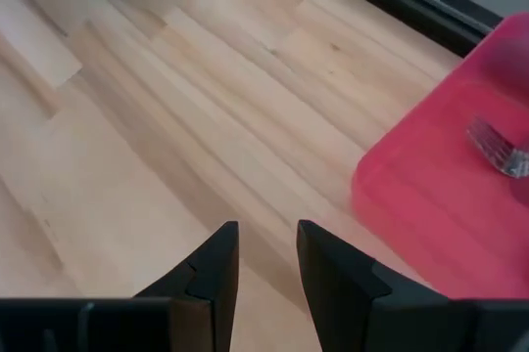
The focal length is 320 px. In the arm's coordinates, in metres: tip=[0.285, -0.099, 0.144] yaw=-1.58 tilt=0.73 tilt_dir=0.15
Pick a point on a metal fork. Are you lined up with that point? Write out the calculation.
Metal fork: at (519, 161)
Going straight down, the gripper lands at: (282, 269)
Offset right in the image ≈ 0.189 m
Offset up in the image ≈ 0.078 m
Image right, in the arm's axes = (cos(yaw), sin(yaw)) = (cos(-1.58), sin(-1.58)) = (-0.009, -1.000)
Image up, in the arm's axes = (-sin(yaw), cos(yaw)) = (1.000, -0.009)
Move = offset right × image right + offset up × image up = 0.189 × (-0.009, -1.000) + 0.078 × (1.000, -0.009) = (0.076, -0.190) m
Target = tip + move = (0.285, -0.099) + (0.076, -0.190) = (0.361, -0.289) m
Length of the move = √(0.076² + (-0.190)²) = 0.205 m
Lined up (within 0.02 m)? 0.205 ≥ 0.02, so no
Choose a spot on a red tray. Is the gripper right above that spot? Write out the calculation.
Red tray: at (454, 214)
Going straight down, the gripper lands at: (282, 269)
Offset right in the image ≈ 0.136 m
Offset up in the image ≈ 0.039 m
Image right, in the arm's axes = (cos(yaw), sin(yaw)) = (cos(-1.58), sin(-1.58)) = (-0.009, -1.000)
Image up, in the arm's axes = (-sin(yaw), cos(yaw)) = (1.000, -0.009)
Move = offset right × image right + offset up × image up = 0.136 × (-0.009, -1.000) + 0.039 × (1.000, -0.009) = (0.038, -0.136) m
Target = tip + move = (0.285, -0.099) + (0.038, -0.136) = (0.323, -0.235) m
Length of the move = √(0.038² + (-0.136)²) = 0.141 m
Lined up (within 0.02 m)? 0.141 ≥ 0.02, so no
